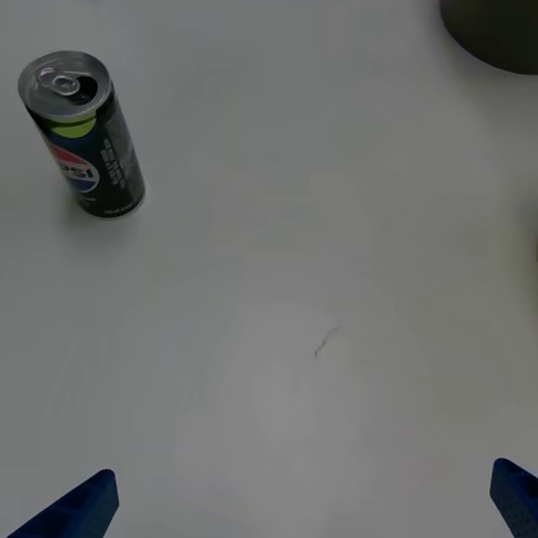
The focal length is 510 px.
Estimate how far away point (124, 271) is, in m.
0.357
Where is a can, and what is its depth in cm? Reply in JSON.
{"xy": [77, 110], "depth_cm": 28.2}
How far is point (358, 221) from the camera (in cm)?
39.5
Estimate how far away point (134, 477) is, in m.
0.308
